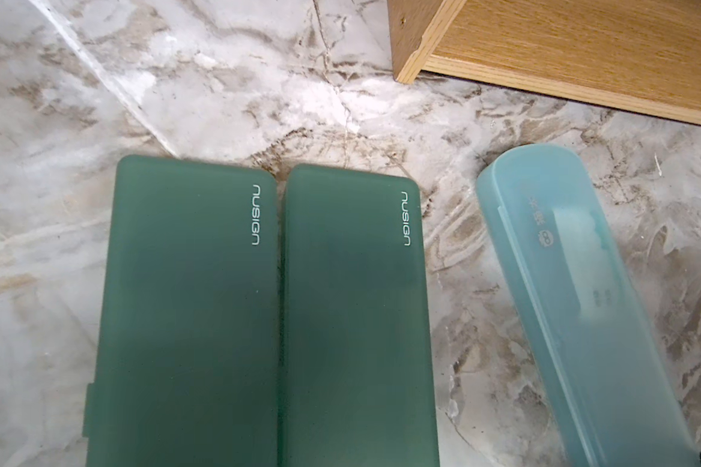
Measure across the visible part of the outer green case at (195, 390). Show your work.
True size ≈ 6.8 cm
Edges: (89, 390), (277, 391)
Size in the image = √((277 − 89)² + (391 − 390)²) = 188 px
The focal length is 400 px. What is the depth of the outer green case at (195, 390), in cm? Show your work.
Distance from the camera = focal length × true size / size in the image = 400 × 6.8 / 188 = 14.5 cm
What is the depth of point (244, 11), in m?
0.230
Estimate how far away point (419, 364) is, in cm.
18.3
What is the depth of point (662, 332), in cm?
26.1
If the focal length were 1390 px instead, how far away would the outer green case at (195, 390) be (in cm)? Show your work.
Distance from the camera = focal length × true size / size in the image = 1390 × 6.8 / 188 = 50.3 cm
